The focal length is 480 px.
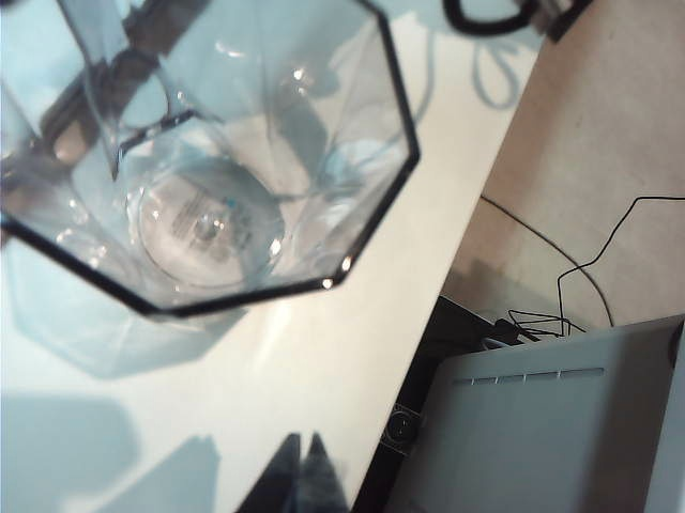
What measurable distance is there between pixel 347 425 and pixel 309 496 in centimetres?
12.5

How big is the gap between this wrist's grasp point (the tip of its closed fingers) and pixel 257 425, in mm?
100

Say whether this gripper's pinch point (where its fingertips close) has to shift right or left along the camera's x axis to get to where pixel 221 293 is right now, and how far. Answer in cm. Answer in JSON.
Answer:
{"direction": "left", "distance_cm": 4.1}

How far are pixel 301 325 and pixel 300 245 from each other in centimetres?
3.3

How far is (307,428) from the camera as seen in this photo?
0.194 meters

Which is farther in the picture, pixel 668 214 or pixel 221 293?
pixel 668 214

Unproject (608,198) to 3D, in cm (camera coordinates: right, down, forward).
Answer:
(63.8, -14.8, 121.4)

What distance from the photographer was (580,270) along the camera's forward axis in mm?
1144

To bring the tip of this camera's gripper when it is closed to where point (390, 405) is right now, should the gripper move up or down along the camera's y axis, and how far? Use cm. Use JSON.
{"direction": "down", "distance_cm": 2.5}

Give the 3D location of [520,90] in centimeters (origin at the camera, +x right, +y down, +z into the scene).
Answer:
(9.2, -9.1, 26.5)

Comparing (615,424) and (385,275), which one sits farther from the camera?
(615,424)

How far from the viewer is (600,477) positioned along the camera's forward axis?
433 millimetres

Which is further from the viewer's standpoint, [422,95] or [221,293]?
[422,95]

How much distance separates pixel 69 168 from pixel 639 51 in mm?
1572

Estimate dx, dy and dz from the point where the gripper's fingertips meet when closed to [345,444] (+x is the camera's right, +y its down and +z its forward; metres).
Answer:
(0.007, 0.038, 0.103)

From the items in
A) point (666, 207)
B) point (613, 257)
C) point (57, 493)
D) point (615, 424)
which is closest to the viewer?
point (57, 493)

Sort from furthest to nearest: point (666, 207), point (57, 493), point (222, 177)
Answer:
point (666, 207) → point (222, 177) → point (57, 493)

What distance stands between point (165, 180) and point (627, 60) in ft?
4.885

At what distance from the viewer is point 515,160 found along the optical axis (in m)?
1.134

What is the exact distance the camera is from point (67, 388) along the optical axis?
169 mm

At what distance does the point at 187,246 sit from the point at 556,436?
462mm

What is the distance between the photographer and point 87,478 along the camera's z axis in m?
0.166

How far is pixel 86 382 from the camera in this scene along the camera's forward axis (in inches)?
6.75

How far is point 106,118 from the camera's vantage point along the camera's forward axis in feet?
0.594

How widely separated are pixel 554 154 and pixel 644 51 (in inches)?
19.48

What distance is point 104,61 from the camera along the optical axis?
0.590ft

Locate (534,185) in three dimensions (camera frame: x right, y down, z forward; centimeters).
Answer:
(42.8, -17.0, 114.0)
